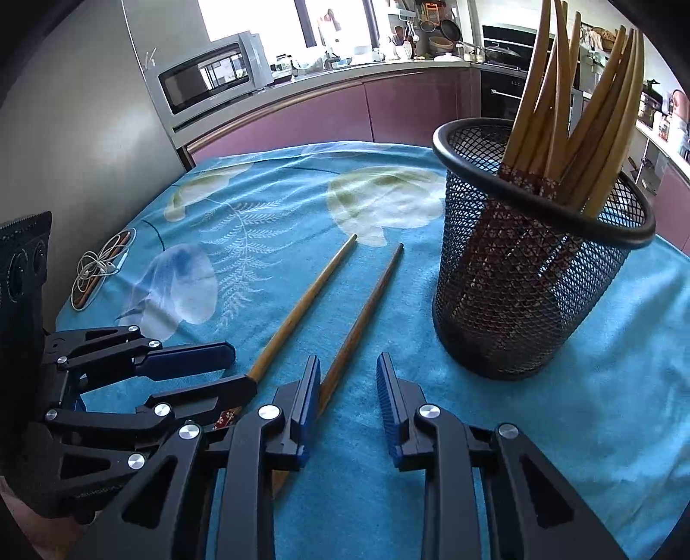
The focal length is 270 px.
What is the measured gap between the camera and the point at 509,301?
0.273ft

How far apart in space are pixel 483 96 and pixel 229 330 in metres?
2.331

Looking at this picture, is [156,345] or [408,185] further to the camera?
[408,185]

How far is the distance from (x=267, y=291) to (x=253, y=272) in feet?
0.086

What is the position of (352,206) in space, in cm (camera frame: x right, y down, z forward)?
(0.5, -8.0, 22.2)

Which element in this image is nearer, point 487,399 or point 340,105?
point 487,399

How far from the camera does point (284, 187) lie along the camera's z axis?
0.270m

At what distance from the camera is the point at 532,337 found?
0.087 metres

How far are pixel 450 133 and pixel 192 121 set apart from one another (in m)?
0.902

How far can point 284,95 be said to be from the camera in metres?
0.610

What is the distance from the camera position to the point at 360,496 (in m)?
0.094

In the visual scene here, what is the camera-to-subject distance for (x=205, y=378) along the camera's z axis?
145mm

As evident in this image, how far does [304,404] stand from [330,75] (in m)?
1.000

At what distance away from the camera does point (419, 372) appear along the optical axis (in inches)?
4.96

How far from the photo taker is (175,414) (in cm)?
8.8

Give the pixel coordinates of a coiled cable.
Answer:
(99,267)

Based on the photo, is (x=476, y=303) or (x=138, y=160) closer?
(x=476, y=303)

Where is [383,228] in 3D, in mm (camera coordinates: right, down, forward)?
(28, -54, 198)
